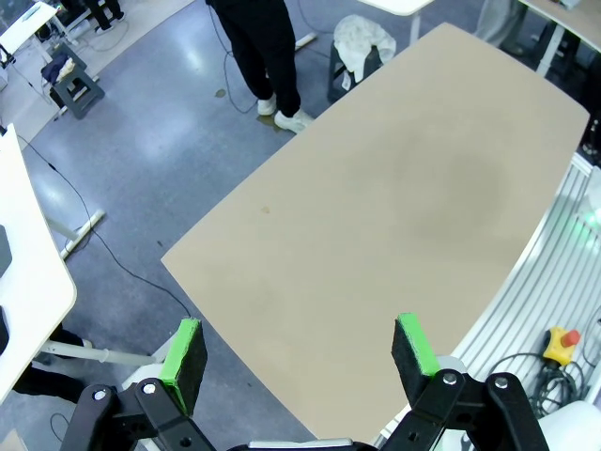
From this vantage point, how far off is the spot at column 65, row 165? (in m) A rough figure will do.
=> 2.23 m
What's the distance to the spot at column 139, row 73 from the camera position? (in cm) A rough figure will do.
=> 252 cm
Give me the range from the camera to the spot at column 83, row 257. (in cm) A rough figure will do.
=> 186 cm
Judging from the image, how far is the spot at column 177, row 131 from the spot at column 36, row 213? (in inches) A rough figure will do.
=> 54 in
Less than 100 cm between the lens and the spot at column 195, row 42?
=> no
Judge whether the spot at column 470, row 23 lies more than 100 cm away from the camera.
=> yes
